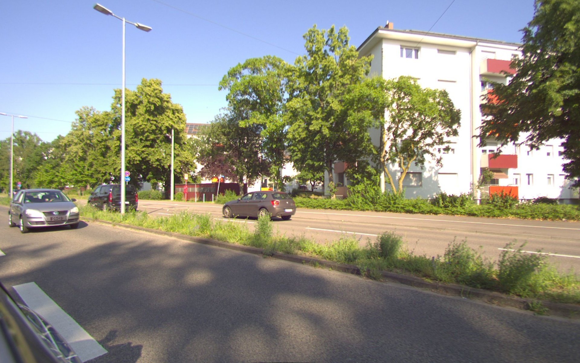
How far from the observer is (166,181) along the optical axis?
149 ft

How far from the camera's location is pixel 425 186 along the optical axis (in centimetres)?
2578

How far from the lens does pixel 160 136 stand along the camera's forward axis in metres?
51.2

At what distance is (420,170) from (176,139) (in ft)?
114

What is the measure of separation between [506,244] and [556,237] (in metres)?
2.58

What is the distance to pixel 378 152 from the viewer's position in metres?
20.8

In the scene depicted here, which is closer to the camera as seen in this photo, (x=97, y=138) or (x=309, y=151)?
(x=309, y=151)

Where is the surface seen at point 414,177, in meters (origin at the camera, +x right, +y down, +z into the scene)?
(11.01, -0.28, 25.80)

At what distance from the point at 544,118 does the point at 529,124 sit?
1.71m

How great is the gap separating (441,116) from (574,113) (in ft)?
20.2

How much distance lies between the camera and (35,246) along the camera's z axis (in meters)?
7.98

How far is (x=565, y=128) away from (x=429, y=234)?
10164 mm

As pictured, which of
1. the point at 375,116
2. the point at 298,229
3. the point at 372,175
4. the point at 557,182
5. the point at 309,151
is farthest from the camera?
the point at 557,182

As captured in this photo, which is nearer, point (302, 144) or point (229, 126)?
point (302, 144)

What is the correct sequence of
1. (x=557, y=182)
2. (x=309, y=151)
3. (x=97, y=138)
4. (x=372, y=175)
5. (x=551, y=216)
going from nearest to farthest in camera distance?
(x=551, y=216) → (x=372, y=175) → (x=309, y=151) → (x=557, y=182) → (x=97, y=138)

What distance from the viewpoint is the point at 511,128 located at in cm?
1480

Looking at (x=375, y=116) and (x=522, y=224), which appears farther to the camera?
(x=375, y=116)

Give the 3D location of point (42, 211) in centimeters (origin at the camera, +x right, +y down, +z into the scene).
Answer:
(-898, 113, 1113)

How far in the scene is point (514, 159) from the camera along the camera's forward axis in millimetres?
25872

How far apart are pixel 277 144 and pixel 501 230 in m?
17.4

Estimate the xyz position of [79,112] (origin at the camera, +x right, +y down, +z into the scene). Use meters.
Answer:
(-41.22, -13.29, 60.44)

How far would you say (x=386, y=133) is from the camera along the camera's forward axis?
2035 centimetres

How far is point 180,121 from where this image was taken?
1730 inches
